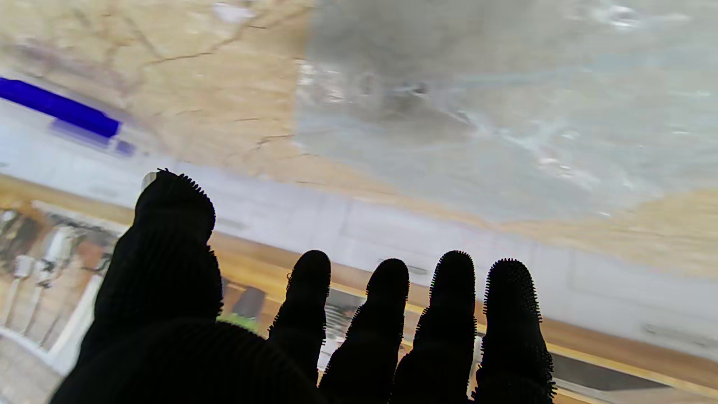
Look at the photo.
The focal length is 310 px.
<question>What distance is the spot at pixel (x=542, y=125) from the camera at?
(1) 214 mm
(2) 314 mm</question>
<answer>(1)</answer>
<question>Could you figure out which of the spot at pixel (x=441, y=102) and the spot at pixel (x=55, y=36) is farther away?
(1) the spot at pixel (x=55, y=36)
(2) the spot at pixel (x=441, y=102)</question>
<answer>(1)</answer>
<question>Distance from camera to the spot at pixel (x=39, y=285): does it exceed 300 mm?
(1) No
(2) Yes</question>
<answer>(2)</answer>
